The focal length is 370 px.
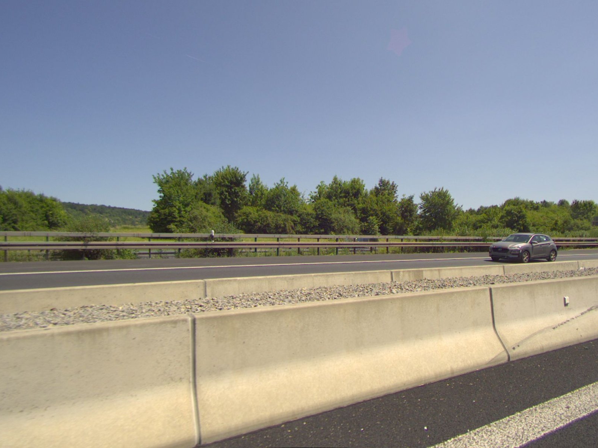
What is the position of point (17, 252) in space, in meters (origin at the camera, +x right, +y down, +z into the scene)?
(-12.05, 1.16, 16.10)

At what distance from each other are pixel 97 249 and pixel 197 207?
24.5 meters

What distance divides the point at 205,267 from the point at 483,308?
33.5ft

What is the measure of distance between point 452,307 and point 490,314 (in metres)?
0.65

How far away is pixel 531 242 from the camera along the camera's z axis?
19.5 m

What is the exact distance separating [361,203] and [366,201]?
91cm

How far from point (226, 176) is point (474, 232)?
113 feet

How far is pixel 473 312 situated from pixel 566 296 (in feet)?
6.80

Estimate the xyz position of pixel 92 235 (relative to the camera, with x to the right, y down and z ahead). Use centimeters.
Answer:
(-900, 47, 1637)

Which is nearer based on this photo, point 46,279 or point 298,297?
point 298,297

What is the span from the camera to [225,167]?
61.1 m

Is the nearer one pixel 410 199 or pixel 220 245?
pixel 220 245

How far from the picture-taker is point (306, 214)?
4589cm

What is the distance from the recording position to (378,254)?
20.5 m

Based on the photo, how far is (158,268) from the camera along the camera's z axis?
1243 centimetres

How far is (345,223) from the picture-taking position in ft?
154

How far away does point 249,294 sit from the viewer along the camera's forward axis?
17.1 feet

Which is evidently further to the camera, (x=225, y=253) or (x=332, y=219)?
(x=332, y=219)

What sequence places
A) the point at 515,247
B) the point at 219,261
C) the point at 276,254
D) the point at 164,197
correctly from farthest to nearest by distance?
the point at 164,197 → the point at 515,247 → the point at 276,254 → the point at 219,261

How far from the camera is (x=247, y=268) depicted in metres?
12.8

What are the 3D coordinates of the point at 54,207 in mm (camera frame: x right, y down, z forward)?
(-46301, -3032, 71327)

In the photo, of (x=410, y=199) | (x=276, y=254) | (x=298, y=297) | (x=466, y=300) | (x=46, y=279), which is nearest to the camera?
(x=466, y=300)

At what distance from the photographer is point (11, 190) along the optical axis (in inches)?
2444
